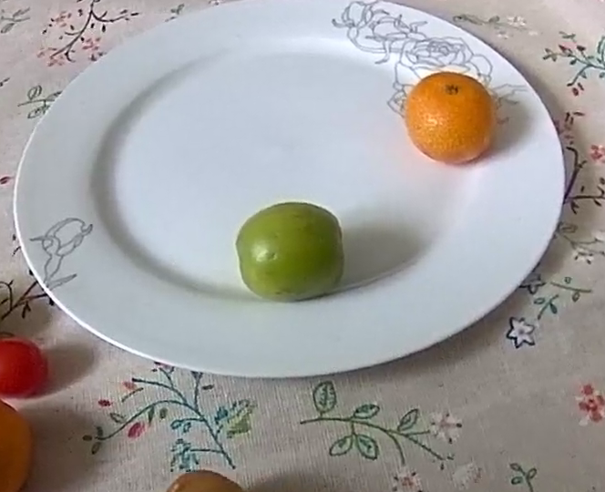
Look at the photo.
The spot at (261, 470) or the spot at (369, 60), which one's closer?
spot at (261, 470)
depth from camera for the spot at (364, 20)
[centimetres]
30.3
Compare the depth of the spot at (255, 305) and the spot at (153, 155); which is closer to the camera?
spot at (255, 305)
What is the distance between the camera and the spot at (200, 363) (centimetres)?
19.1
